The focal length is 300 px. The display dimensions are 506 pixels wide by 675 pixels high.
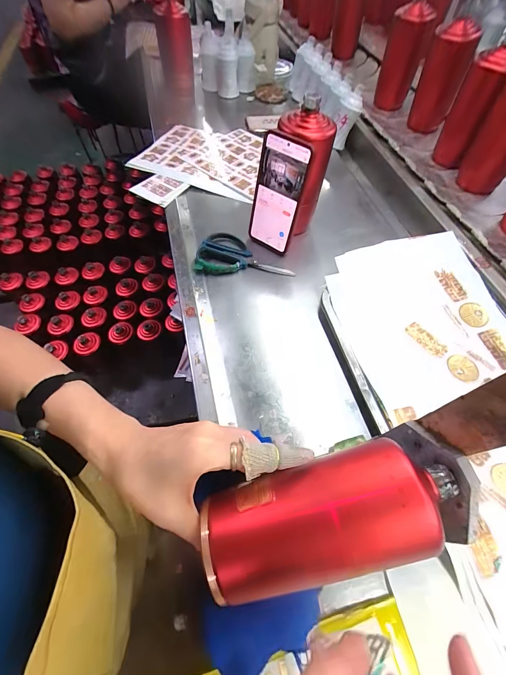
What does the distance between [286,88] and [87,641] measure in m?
1.218

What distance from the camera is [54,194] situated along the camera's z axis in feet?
4.135

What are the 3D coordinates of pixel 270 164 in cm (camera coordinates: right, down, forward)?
(2.6, -25.9, 44.4)

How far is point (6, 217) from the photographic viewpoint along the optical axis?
1.201 meters

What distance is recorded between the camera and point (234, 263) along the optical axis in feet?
1.615

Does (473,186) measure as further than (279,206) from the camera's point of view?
Yes

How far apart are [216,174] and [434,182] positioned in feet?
1.484

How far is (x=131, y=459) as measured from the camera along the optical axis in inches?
9.10

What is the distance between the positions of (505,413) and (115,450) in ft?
0.927

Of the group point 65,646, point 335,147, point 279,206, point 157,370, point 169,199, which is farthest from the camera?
point 157,370

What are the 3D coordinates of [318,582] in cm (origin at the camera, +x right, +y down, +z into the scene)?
(4.6, 17.4, 21.0)

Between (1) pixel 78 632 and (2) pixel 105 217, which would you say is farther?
(2) pixel 105 217

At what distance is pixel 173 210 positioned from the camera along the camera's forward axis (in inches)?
22.51

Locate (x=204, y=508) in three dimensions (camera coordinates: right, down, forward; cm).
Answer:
(-3.9, 13.9, 24.1)

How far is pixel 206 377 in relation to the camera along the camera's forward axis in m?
0.387

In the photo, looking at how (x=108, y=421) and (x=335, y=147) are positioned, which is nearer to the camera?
(x=108, y=421)

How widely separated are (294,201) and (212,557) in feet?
1.465

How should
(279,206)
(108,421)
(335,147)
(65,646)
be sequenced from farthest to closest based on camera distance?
1. (335,147)
2. (279,206)
3. (108,421)
4. (65,646)

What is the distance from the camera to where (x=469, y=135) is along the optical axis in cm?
58.2

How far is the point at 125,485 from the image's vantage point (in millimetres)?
224

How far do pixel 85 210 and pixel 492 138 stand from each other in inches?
52.33

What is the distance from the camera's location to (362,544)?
0.211 metres

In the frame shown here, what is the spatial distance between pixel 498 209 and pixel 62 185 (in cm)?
151.1
